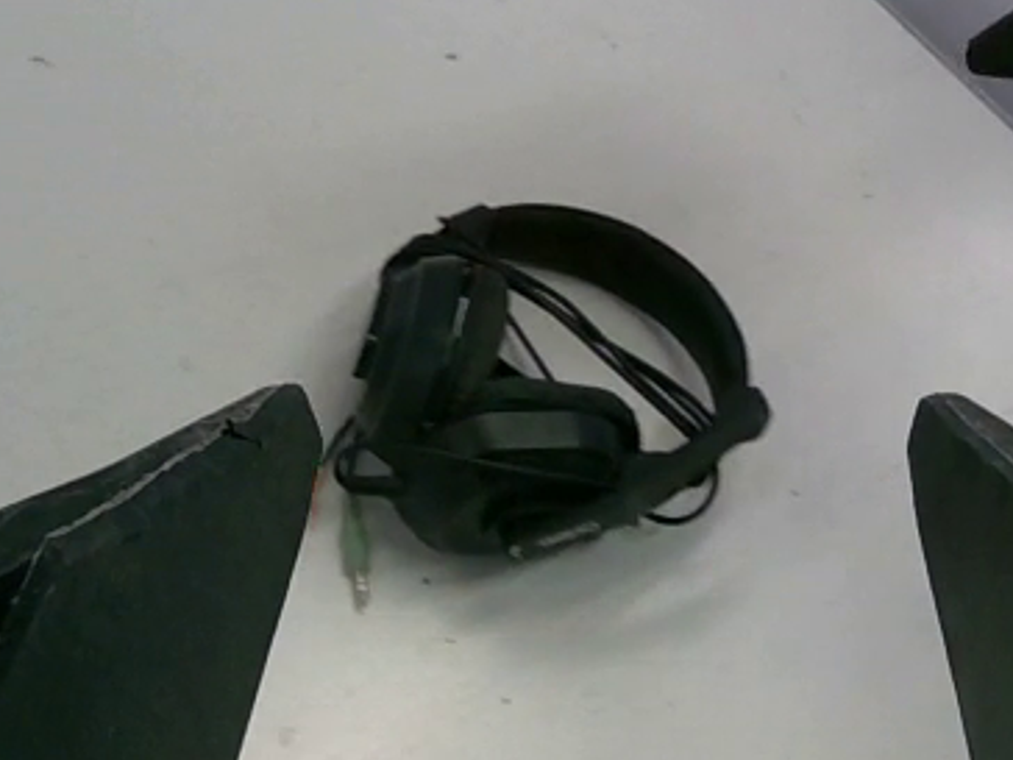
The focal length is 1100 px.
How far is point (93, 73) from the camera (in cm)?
50.9
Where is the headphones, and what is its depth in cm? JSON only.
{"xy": [516, 463], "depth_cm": 39.3}
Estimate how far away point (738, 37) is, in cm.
74.6
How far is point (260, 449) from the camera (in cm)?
13.1
